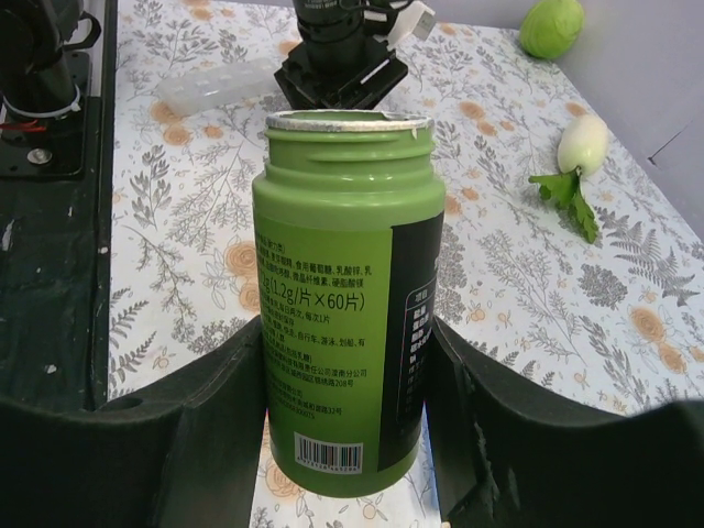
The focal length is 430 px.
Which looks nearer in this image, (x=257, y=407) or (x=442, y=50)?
(x=257, y=407)

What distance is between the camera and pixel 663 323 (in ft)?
1.536

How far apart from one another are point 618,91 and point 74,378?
80.5 centimetres

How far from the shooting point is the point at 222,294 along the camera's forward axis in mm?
372

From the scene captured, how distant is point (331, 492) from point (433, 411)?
37mm

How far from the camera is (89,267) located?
0.361 meters

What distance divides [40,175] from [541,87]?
0.706 metres

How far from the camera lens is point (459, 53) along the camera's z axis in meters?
0.704

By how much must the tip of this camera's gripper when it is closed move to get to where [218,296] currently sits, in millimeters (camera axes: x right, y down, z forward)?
(-113, 5, 221)

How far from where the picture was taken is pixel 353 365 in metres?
0.105

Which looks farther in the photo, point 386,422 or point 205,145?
point 205,145

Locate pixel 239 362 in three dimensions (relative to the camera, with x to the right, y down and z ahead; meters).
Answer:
(-0.027, 0.022, 0.102)

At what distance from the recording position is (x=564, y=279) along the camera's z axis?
0.472 m

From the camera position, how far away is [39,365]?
1.019ft

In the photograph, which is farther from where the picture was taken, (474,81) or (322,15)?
(474,81)

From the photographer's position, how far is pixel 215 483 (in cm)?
8.5

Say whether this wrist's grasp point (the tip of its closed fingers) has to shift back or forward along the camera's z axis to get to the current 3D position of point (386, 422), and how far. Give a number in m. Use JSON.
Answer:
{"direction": "back", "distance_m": 0.034}

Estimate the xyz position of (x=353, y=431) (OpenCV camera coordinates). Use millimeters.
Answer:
(0, 43, 113)

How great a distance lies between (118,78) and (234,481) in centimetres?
53.5

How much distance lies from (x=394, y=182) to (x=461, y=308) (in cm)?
34.5

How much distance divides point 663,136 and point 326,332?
0.720m

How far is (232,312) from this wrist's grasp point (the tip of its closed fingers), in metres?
0.238

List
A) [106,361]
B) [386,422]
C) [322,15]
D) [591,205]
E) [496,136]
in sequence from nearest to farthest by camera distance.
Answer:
[386,422]
[106,361]
[322,15]
[591,205]
[496,136]

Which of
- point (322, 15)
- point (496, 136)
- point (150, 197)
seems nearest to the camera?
point (322, 15)

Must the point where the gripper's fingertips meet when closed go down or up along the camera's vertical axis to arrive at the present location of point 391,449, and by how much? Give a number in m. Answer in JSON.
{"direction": "down", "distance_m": 0.031}

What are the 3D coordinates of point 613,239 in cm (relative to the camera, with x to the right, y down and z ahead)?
(32.2, -3.6, 52.8)

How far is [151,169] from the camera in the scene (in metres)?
0.429
